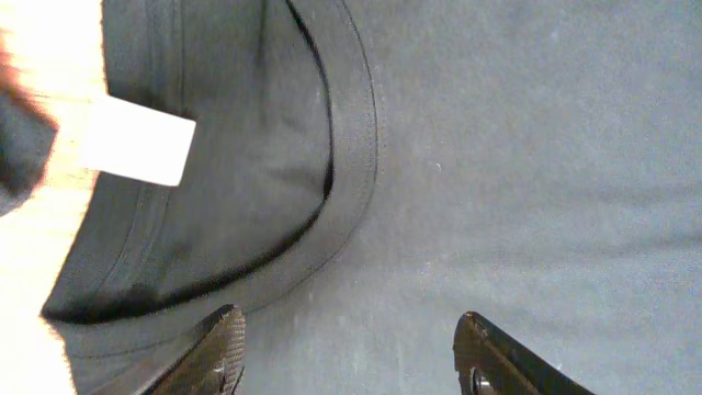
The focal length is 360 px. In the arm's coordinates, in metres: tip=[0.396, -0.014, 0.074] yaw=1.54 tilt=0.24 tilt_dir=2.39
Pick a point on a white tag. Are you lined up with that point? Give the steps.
White tag: at (138, 143)
Where the gripper would land: (323, 221)
Error right in the picture ≈ -0.078 m
Error up in the picture ≈ 0.040 m
Picture right, in the arm's axes = (cos(yaw), sin(yaw)) = (cos(1.54), sin(1.54)) = (0.031, 1.000)
Picture up, in the arm's axes = (-sin(yaw), cos(yaw)) = (-1.000, 0.031)
Move = error right × picture right + error up × picture up = -0.078 × (0.031, 1.000) + 0.040 × (-1.000, 0.031) = (-0.042, -0.077) m
New position = tip + move = (0.396, -0.014) + (-0.042, -0.077) = (0.354, -0.091) m
Distance to move = √((-0.042)² + (-0.077)²) = 0.088 m
Lined up (within 0.02 m)? 0.088 ≥ 0.02, so no
